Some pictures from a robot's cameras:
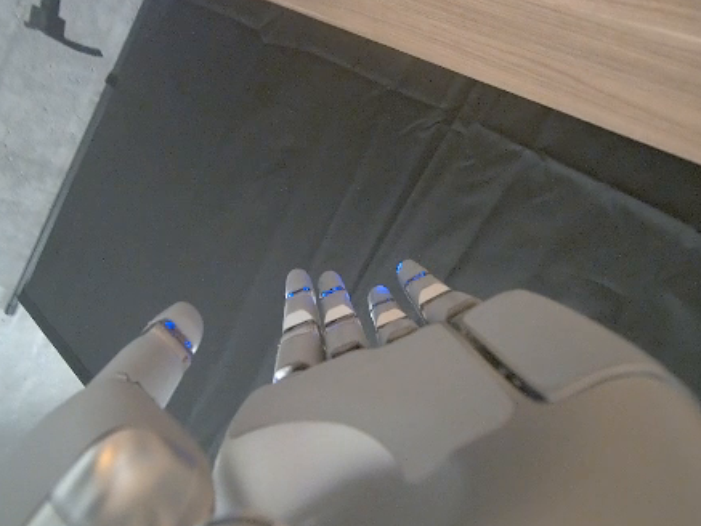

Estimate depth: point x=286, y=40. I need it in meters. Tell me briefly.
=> In camera coordinates, point x=286, y=40 has a depth of 0.629 metres.
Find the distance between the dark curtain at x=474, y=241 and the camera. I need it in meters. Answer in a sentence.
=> The image puts the dark curtain at x=474, y=241 at a depth of 0.503 metres.
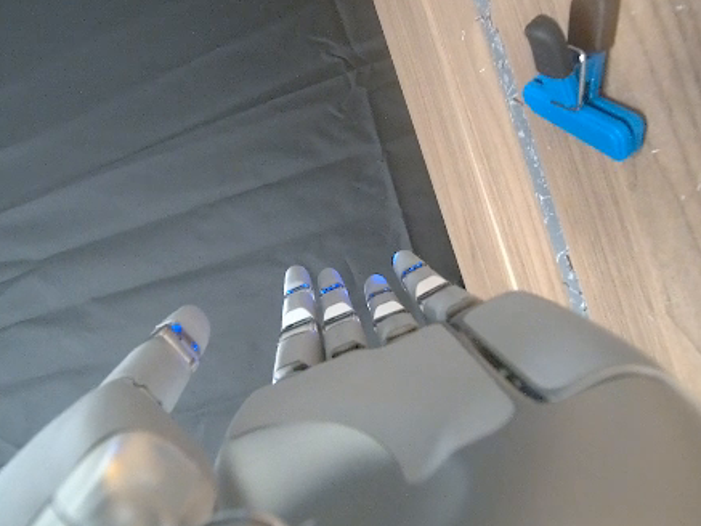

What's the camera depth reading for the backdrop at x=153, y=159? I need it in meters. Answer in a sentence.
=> The distance between the lens and the backdrop at x=153, y=159 is 0.555 metres.
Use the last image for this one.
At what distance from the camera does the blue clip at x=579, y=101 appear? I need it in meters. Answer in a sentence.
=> Looking through the camera, the blue clip at x=579, y=101 is about 0.178 metres away.
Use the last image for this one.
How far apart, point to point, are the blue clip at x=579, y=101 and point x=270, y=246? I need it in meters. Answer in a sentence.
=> Going straight from the blue clip at x=579, y=101 to point x=270, y=246 covers 0.451 metres.
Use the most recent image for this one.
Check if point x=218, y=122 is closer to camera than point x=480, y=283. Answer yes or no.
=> no
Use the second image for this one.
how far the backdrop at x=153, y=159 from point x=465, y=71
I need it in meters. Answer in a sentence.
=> The direct distance between the backdrop at x=153, y=159 and point x=465, y=71 works out to 0.477 metres.
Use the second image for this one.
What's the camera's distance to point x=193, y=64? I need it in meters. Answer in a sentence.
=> From where the picture was taken, point x=193, y=64 is about 0.537 metres away.
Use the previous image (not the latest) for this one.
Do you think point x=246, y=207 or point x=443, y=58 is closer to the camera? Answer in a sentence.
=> When point x=246, y=207 and point x=443, y=58 are compared by distance to the camera, the closer is point x=443, y=58.
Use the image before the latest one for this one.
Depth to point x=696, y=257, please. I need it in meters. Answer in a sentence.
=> From where the picture was taken, point x=696, y=257 is about 0.415 metres away.
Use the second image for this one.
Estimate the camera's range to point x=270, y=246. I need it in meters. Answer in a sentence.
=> From where the picture was taken, point x=270, y=246 is about 0.559 metres away.
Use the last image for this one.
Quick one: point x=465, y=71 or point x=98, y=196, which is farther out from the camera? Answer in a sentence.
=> Of point x=98, y=196 and point x=465, y=71, the more remote from the camera is point x=98, y=196.
